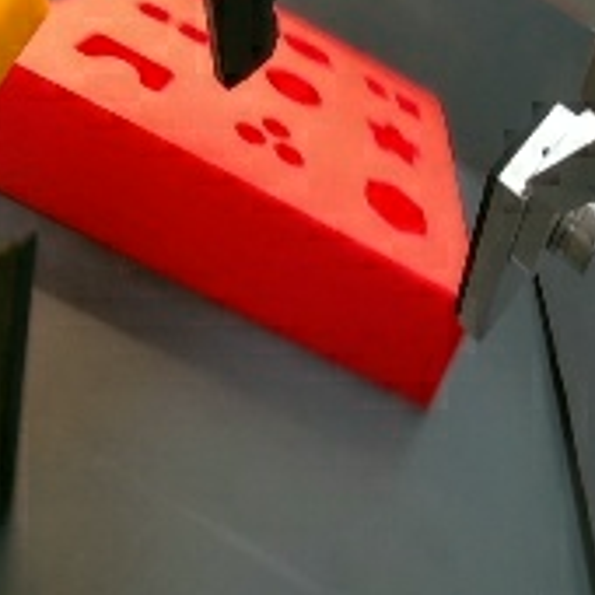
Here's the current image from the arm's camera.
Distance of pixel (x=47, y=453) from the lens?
18 cm.
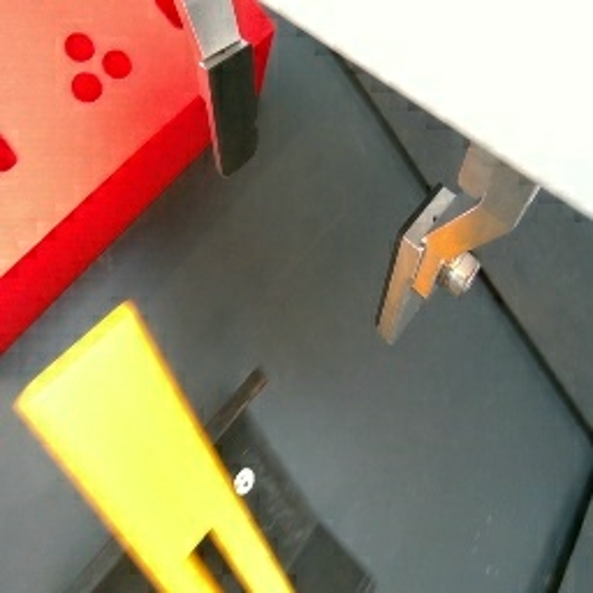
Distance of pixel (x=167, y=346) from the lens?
22 cm.
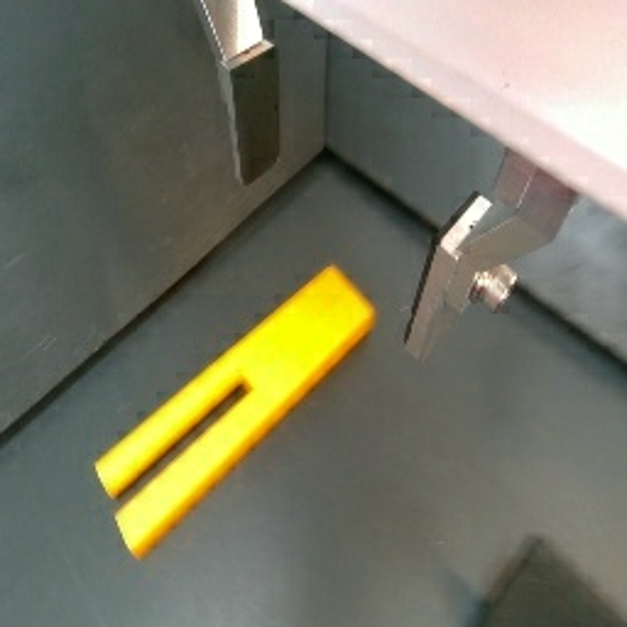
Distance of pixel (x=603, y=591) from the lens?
17 cm.
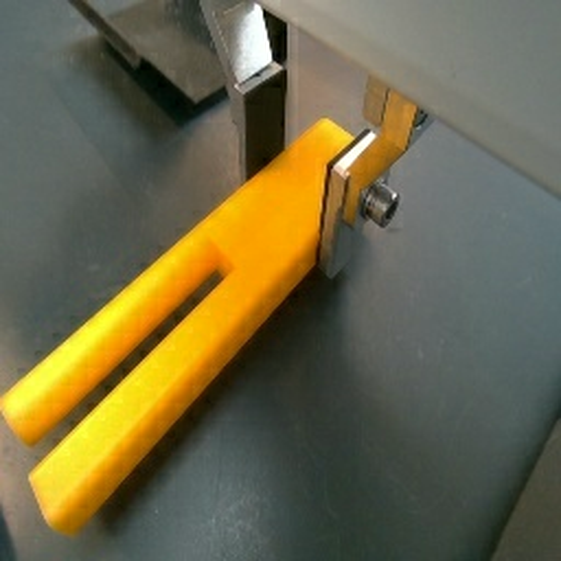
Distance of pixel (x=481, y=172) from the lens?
19 cm.
